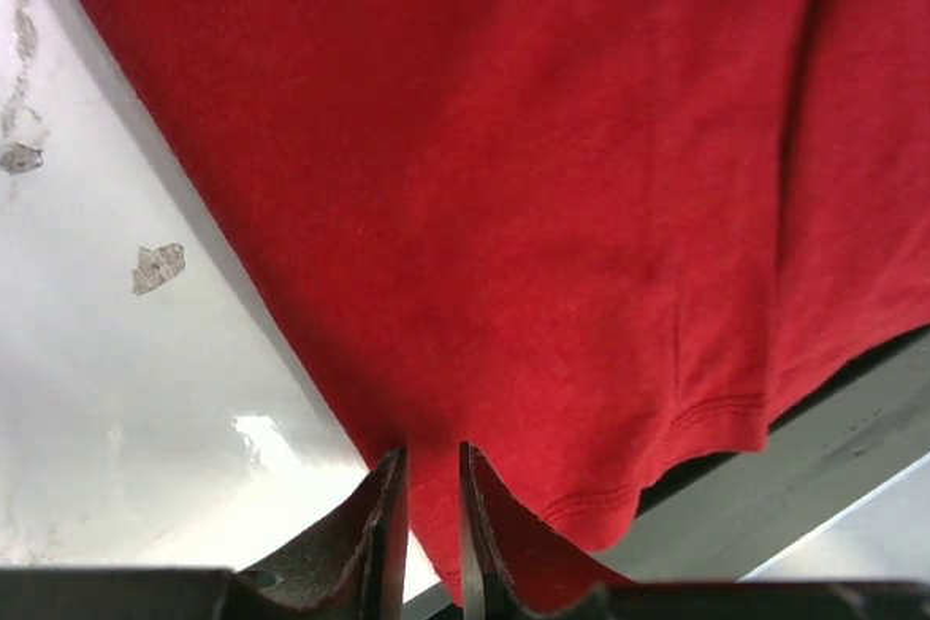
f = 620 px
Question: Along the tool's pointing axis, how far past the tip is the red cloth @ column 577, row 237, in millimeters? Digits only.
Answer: 32

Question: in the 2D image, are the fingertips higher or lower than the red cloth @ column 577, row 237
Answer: lower

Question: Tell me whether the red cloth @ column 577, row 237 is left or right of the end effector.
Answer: right

